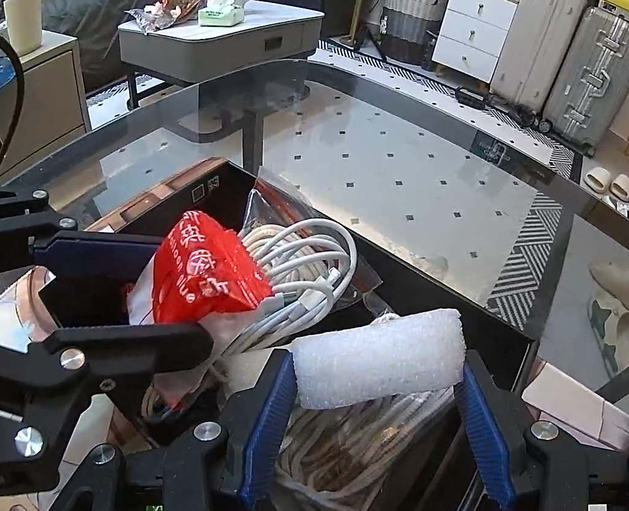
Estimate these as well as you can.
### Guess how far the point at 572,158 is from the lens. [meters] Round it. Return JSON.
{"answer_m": 1.39}

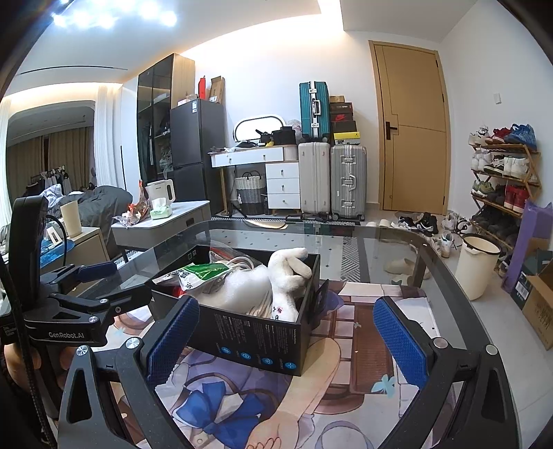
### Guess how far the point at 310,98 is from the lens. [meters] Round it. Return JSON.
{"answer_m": 1.69}

